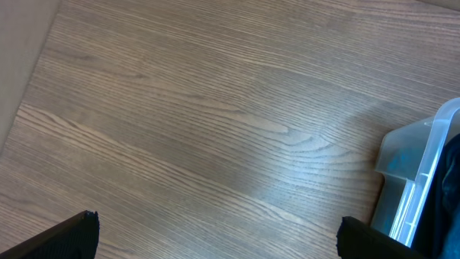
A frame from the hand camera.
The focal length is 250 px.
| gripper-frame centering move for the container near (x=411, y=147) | right 22.7 cm; down 6.3 cm |
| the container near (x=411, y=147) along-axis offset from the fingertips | 18.2 cm |
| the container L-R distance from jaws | right 22.7 cm |
